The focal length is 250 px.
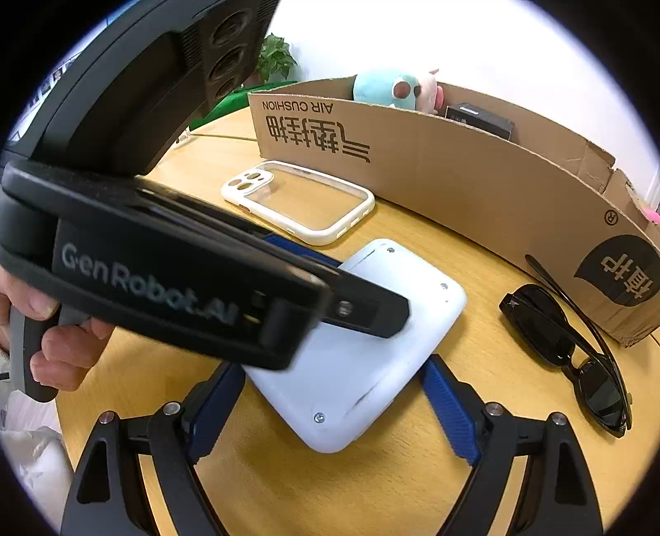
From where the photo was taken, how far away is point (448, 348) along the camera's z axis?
0.123m

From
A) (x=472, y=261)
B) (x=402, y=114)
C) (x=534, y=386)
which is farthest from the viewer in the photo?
(x=472, y=261)

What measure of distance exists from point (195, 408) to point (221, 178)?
278 mm

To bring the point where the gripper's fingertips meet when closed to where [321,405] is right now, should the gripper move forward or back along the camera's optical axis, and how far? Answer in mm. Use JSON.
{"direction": "back", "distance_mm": 39}

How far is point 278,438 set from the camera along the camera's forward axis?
102 mm

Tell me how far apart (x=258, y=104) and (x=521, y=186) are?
25.1cm

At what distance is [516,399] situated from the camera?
0.323ft

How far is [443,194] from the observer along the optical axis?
15.5cm

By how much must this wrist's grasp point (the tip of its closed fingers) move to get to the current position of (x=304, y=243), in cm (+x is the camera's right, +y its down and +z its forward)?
(-2.2, -6.6, 5.2)

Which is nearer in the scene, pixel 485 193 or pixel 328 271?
pixel 328 271

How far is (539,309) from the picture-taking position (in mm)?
114

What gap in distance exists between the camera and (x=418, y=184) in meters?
0.164

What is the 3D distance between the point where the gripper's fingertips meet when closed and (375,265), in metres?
0.051

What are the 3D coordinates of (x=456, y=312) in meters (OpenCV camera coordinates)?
(0.062, 0.014, 0.115)

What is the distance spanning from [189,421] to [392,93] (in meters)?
0.370

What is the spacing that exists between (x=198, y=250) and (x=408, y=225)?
6.85 inches

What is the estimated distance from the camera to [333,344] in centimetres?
10.6

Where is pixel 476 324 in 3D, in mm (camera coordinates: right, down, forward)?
(84, 23, 130)

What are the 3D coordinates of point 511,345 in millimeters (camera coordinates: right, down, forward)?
(105, 36, 118)

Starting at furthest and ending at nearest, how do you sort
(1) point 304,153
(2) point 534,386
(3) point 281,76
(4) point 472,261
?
1. (3) point 281,76
2. (1) point 304,153
3. (4) point 472,261
4. (2) point 534,386

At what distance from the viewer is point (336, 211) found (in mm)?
200

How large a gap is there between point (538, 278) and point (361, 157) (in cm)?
16.3

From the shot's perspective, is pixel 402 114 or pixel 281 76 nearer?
pixel 402 114

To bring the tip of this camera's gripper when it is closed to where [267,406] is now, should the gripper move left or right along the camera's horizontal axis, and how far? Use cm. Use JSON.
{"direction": "left", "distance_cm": 3.3}

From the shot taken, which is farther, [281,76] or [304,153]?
[281,76]

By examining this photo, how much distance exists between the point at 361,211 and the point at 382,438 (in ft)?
0.505

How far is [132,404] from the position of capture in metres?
0.109
